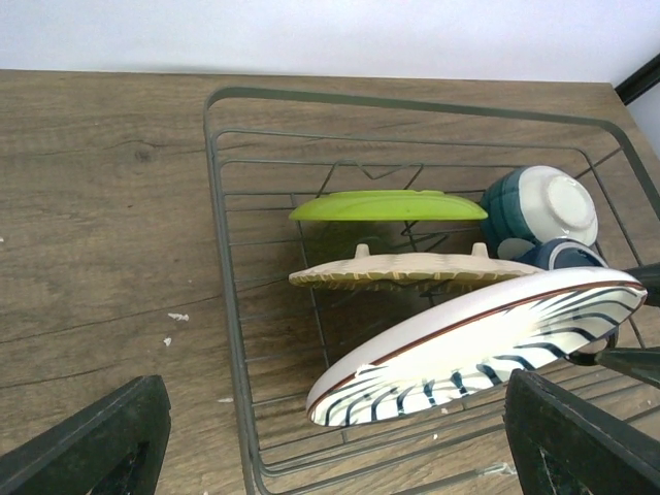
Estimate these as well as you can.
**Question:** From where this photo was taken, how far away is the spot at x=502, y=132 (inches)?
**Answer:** Depth: 20.5 inches.

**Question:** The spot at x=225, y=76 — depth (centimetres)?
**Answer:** It's about 40.6 centimetres away.

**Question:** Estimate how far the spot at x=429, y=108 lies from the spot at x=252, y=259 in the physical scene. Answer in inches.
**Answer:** Around 11.8 inches.

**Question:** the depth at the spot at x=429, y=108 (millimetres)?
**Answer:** Close to 491 millimetres.

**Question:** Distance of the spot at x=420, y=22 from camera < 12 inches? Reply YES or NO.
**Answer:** NO

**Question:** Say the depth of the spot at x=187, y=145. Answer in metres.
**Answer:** Looks like 0.361 metres.

